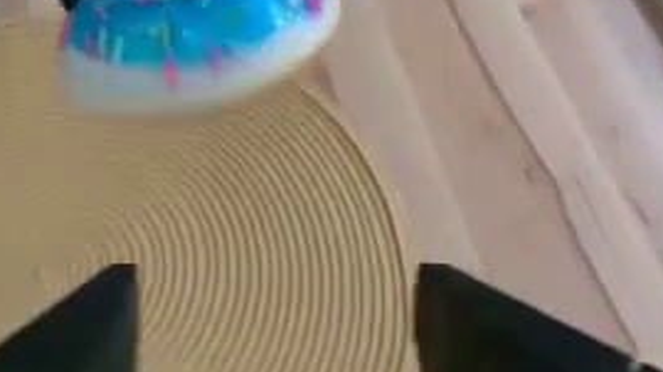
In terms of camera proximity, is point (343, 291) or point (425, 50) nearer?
point (343, 291)

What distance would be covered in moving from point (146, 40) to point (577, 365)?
7.3 cm

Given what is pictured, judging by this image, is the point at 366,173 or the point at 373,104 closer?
the point at 366,173

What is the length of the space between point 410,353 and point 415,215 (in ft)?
0.259

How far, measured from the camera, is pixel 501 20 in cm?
52.1

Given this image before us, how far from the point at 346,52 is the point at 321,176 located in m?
0.095

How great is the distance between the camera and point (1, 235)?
1.313 feet

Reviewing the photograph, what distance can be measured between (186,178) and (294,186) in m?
0.059

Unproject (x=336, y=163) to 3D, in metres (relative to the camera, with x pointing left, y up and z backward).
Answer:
(-0.001, 0.012, -0.445)

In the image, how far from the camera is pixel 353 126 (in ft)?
1.518

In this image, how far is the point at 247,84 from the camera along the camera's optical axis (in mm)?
118

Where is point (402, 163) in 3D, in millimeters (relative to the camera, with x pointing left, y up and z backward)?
(-38, 12, -453)

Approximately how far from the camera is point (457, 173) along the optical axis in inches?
17.82

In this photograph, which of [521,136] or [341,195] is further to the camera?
[521,136]

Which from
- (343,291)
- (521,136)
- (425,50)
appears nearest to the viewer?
(343,291)

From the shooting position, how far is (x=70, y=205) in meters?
0.415

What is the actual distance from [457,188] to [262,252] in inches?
4.48

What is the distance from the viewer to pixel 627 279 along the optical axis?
426 mm

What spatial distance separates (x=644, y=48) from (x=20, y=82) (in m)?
0.379

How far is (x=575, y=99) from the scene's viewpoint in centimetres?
48.9

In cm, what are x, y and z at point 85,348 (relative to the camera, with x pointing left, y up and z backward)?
(2.4, -1.6, -7.7)

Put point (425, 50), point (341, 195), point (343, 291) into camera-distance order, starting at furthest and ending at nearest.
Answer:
point (425, 50) > point (341, 195) > point (343, 291)

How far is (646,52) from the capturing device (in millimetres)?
516
